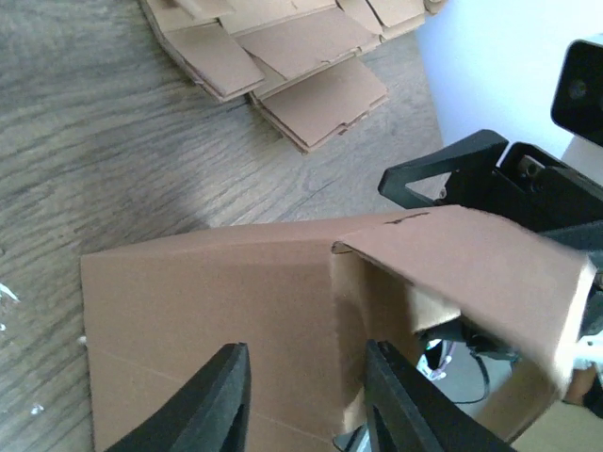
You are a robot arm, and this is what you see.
Depth to point (456, 14), please.
Answer:
Somewhere near 58.4 centimeters.
in the picture how much farther away point (545, 144) is than point (175, 195)
Answer:
It's 34.9 centimeters farther away.
Looking at this photo, what's the depth of point (468, 285)?
Answer:
8.7 centimeters or so.
how far between point (175, 195) and point (306, 405)
Answer:
They're about 19.6 centimeters apart.
please estimate depth for point (306, 405)
Answer:
Roughly 10.0 centimeters from the viewpoint.
quick q: point (314, 123) under 20 centimeters from the cam?
Answer:
nope
Compute the norm of the vector from point (468, 285) to point (456, 14).
Answer:
About 64.5 centimeters apart.
Checking: how far is point (587, 44) from my camera right now?
Answer:
About 16.5 centimeters.
